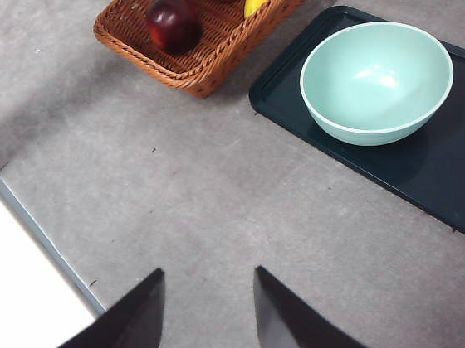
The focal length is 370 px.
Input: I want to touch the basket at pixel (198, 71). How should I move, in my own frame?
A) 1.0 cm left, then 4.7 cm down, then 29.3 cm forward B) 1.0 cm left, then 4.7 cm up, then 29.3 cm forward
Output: B
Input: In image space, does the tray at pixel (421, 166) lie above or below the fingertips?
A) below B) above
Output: B
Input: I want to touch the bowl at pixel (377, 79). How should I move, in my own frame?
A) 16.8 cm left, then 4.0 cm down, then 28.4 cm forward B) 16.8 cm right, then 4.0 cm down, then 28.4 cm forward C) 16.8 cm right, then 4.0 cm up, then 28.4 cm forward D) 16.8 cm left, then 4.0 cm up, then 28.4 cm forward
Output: C
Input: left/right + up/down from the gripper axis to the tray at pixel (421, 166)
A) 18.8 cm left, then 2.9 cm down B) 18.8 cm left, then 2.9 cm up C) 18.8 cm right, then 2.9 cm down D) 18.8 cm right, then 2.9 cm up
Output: C
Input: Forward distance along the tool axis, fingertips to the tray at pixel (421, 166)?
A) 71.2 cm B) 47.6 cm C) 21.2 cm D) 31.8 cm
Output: C
